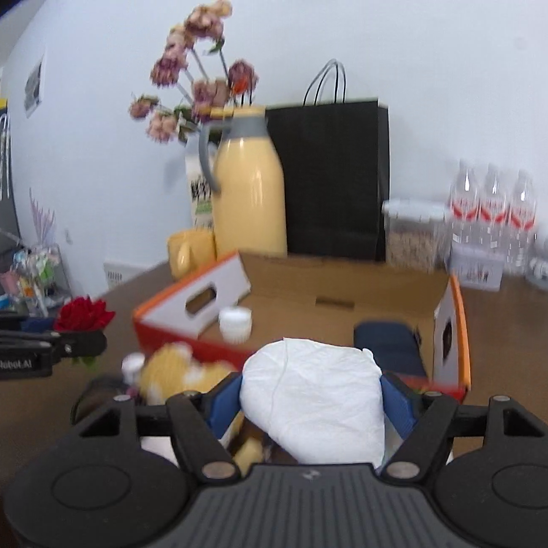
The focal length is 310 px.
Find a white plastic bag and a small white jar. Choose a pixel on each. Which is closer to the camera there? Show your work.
White plastic bag: at (314, 401), depth ≈ 12.5 cm
Small white jar: at (235, 323), depth ≈ 37.4 cm
Compare the depths: 12.5 < 37.4
Answer: white plastic bag
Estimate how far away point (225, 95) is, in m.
0.503
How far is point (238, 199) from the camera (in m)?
0.509
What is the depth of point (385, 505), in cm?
4.6
